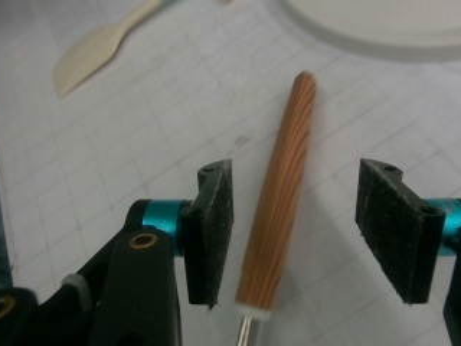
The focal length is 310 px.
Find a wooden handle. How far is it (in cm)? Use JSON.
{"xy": [280, 196], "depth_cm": 14.3}
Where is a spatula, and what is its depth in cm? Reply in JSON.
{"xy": [91, 52], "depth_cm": 24.0}
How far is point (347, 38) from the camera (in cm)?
17.7
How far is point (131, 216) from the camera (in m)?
0.080
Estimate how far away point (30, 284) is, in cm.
18.3
